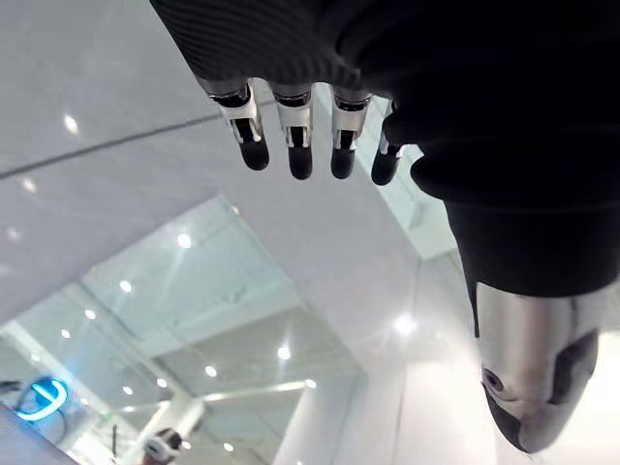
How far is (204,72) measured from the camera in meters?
0.079

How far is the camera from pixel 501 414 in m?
0.098

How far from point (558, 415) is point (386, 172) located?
148 millimetres

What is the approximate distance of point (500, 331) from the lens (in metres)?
0.076

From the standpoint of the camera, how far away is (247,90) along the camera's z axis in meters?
0.104

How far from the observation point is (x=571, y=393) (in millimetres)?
78

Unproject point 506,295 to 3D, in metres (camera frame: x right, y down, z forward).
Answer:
(0.043, 0.013, 0.068)

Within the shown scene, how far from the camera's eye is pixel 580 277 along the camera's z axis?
6.0cm

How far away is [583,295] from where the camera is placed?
0.062 metres

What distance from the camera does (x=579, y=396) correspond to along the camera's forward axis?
83mm

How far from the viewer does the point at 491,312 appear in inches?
2.92

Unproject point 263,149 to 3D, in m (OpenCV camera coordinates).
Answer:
(-0.032, -0.050, 0.162)

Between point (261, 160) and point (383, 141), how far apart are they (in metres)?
0.069

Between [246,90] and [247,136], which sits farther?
[247,136]

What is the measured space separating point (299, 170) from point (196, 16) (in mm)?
135

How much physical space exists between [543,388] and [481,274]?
4.3 centimetres

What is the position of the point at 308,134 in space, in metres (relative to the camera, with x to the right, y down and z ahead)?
(-0.006, -0.055, 0.152)

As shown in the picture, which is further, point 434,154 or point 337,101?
point 337,101

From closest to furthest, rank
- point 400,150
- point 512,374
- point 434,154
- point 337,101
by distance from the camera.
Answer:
point 434,154 < point 512,374 < point 337,101 < point 400,150

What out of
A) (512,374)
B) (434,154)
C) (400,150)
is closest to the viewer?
(434,154)

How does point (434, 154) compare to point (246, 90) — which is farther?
point (246, 90)
